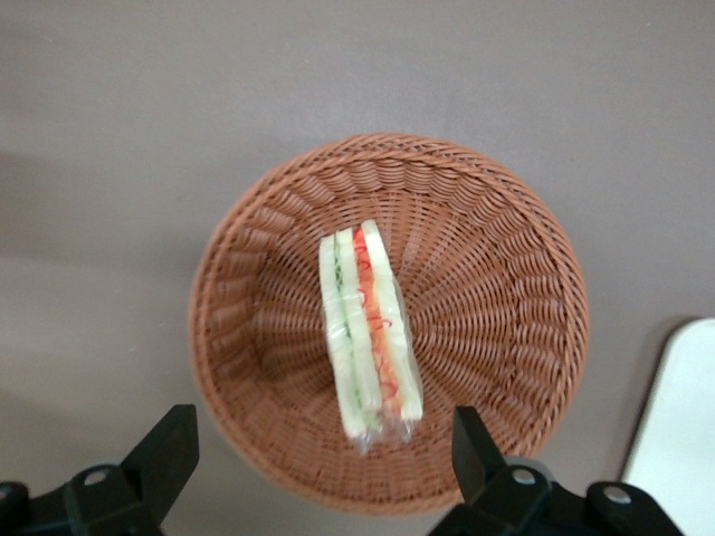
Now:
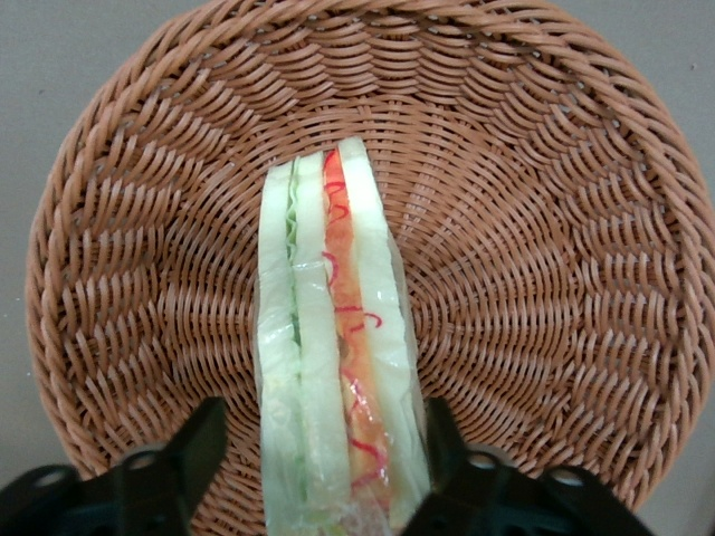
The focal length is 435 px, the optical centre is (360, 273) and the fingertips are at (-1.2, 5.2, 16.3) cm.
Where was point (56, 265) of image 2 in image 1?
[207, 303]
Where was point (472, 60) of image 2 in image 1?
[434, 175]
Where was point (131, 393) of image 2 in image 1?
[240, 378]
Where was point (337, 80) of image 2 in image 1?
[358, 185]
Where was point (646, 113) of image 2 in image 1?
[529, 203]
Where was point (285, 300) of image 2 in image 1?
[340, 316]
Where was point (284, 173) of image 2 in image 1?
[330, 242]
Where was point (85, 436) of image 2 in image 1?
[221, 402]
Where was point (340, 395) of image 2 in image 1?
[373, 360]
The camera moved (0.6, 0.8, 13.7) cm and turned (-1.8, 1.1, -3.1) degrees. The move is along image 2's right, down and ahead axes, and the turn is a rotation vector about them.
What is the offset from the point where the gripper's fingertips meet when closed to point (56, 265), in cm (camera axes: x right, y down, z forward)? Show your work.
In image 1: (207, 303)
Lens distortion: small
Without the rotation = (207, 303) rotated by (1.8, -1.1, 3.1) degrees = (197, 281)
Parallax in x = 197 − 56 = 141 px
Pixels from centre = 197 − 360 = -163 px
Depth = (focal length × move right − pixels from centre × move ahead) / parallax = (435 × 0.6 − (-163) × 13.7) / 141 = (261 − (-2233.1)) / 141 = 2494.1 / 141 = 17.7 cm
Right of the camera ≈ -12.5 cm
Down from the camera ≈ -0.4 cm
Offset = (right, down, depth) − fingertips = (-12.5, -0.4, 17.7) − (-1.2, 5.2, 16.3) = (-11.3, -5.6, 1.4) cm
If I closed now, would that point be between the fingertips? no
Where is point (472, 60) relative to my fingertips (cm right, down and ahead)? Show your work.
In image 1: (434, 175)
Lens distortion: small
Without the rotation = (434, 175) rotated by (1.8, -1.1, 3.1) degrees = (432, 165)
Parallax in y = 165 − 60 = 105 px
Pixels from centre = 165 − 273 = -108 px
Depth = (focal length × move down − pixels from centre × move ahead) / parallax = (435 × 0.8 − (-108) × 13.7) / 105 = (348 − (-1479.6)) / 105 = 1827.6 / 105 = 17.4 cm
Right of the camera = (x − centre x) × depth / focal length = (472 − 360) × 17.4 / 435 = 4.5 cm
Down from the camera = (y − centre y) × depth / focal length = (60 − 273) × 17.4 / 435 = -8.5 cm
Offset = (right, down, depth) − fingertips = (4.5, -8.5, 17.4) − (-1.2, 5.2, 16.3) = (5.7, -13.7, 1.1) cm
If I closed now, would that point be between the fingertips? no
